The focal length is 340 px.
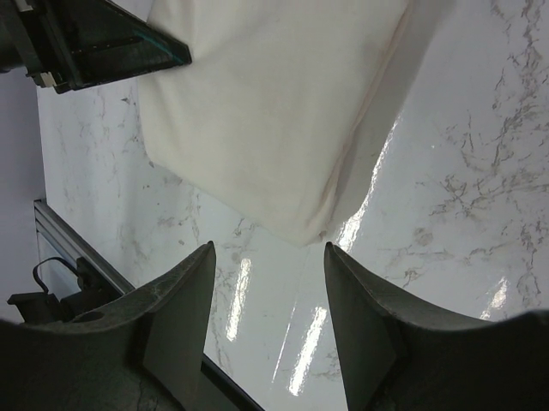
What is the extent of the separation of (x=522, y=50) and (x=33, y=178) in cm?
82.8

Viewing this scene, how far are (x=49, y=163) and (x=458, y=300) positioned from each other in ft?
2.269

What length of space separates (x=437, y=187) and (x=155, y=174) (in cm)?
32.3

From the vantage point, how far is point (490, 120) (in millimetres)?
195

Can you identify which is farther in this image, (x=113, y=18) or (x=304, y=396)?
(x=304, y=396)

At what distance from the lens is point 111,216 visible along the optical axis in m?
0.517

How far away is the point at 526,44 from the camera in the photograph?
178mm

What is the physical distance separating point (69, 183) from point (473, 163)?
0.614 m

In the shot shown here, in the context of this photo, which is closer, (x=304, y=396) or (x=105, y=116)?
(x=304, y=396)

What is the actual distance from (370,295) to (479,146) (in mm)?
162

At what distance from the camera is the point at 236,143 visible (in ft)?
0.841

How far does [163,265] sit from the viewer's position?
45.6cm

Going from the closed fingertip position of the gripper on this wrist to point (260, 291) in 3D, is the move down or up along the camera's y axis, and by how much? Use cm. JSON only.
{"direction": "down", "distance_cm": 6.8}

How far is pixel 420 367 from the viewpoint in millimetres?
54

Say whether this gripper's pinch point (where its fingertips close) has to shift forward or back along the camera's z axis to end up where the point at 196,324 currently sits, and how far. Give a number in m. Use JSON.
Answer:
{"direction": "back", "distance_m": 0.036}

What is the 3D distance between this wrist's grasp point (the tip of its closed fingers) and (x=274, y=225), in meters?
0.121

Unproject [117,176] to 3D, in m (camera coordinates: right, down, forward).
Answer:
(-0.224, -0.042, 0.479)

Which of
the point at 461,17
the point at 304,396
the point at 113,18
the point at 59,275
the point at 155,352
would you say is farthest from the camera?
the point at 59,275

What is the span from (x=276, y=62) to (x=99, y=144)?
14.67 inches

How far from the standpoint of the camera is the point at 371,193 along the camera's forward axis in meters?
0.250

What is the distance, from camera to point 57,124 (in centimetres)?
56.7

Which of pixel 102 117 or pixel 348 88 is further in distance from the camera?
pixel 102 117

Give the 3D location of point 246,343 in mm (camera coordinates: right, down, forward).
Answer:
(-30, 157, 382)

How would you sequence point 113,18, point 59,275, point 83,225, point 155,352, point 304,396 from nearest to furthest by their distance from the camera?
point 155,352 → point 113,18 → point 304,396 → point 83,225 → point 59,275

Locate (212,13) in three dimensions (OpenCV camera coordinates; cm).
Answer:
(-4.4, -14.1, 24.2)

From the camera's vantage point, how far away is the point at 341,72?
0.654ft

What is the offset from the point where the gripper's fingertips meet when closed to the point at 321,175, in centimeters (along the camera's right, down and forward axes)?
(3.4, -4.2, 7.8)
